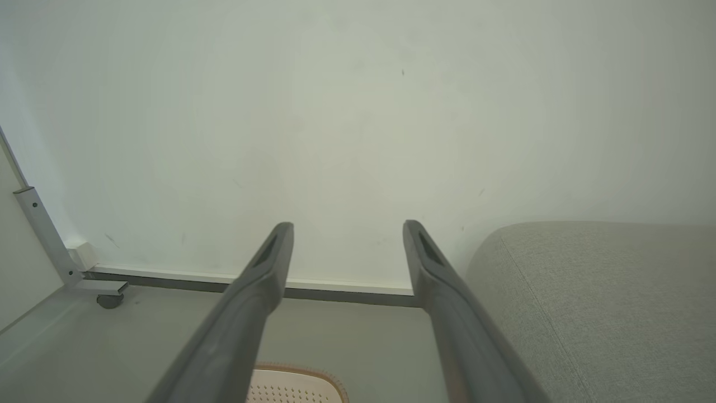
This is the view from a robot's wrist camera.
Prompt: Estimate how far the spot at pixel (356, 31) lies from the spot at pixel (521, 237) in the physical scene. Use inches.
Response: Around 18.2 in.

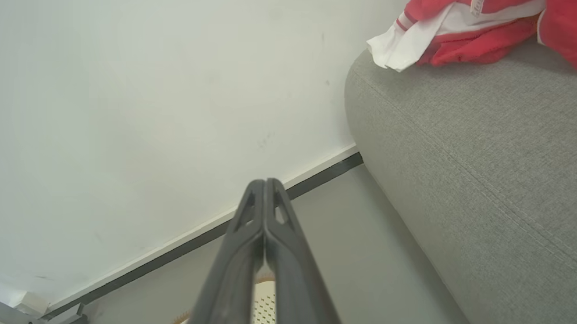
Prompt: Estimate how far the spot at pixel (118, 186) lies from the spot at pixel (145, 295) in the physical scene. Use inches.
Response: Around 13.6 in.

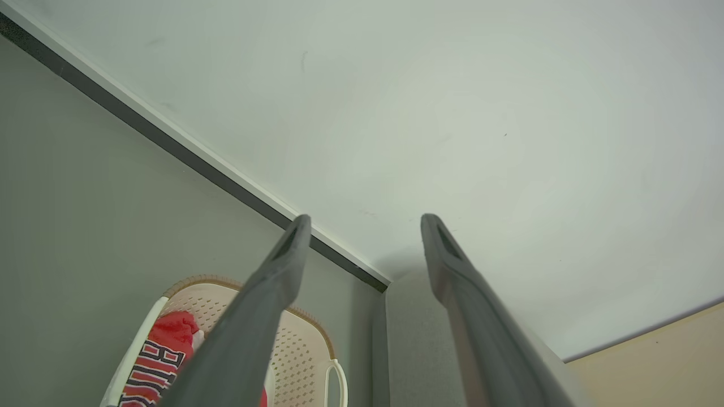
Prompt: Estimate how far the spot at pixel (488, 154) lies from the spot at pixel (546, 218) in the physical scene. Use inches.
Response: Around 12.1 in.

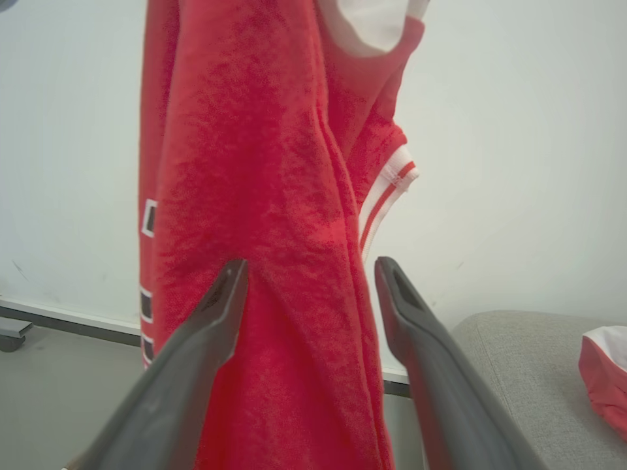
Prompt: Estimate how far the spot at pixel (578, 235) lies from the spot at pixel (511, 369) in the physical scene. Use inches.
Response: Around 11.8 in.

